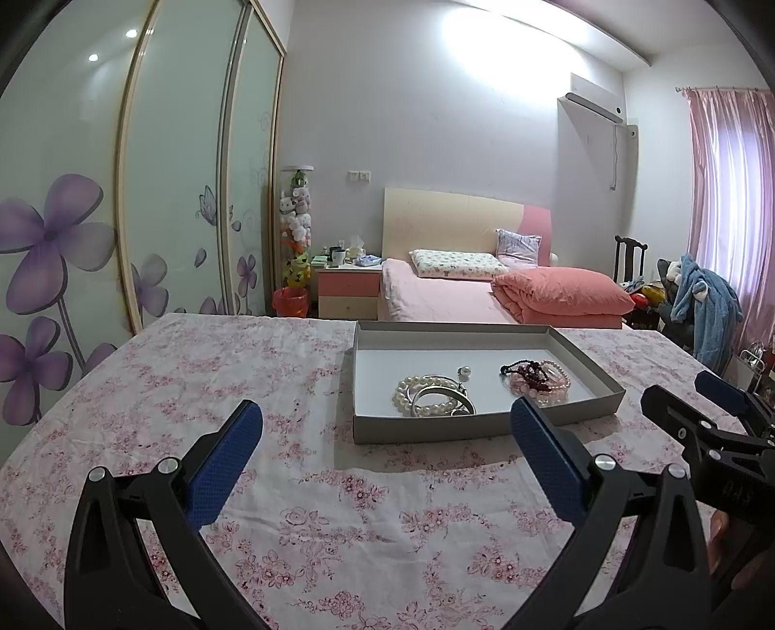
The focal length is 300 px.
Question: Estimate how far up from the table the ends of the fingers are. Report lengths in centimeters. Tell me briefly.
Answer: The fingertips are 12.3 centimetres off the table.

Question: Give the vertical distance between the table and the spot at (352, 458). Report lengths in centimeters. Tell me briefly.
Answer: Measured up from the table, the spot at (352, 458) is at 0.0 centimetres.

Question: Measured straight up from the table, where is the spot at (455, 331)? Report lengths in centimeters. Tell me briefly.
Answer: The spot at (455, 331) is 2.3 centimetres above the table.

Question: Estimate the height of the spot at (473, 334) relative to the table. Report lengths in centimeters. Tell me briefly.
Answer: Relative to the table, the height of the spot at (473, 334) is 2.0 centimetres.

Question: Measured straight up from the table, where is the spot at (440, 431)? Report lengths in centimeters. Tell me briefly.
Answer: Measured up from the table, the spot at (440, 431) is at 1.7 centimetres.

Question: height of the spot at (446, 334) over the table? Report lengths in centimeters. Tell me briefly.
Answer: Relative to the table, the height of the spot at (446, 334) is 1.9 centimetres.

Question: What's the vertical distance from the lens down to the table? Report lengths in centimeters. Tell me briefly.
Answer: The camera is 20.3 centimetres above the table.

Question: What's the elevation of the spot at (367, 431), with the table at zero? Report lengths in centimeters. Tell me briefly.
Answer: The spot at (367, 431) is 1.8 centimetres above the table.

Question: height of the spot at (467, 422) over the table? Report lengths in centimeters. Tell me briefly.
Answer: Relative to the table, the height of the spot at (467, 422) is 2.6 centimetres.

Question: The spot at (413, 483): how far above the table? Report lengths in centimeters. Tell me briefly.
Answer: Relative to the table, the height of the spot at (413, 483) is 0.0 centimetres.

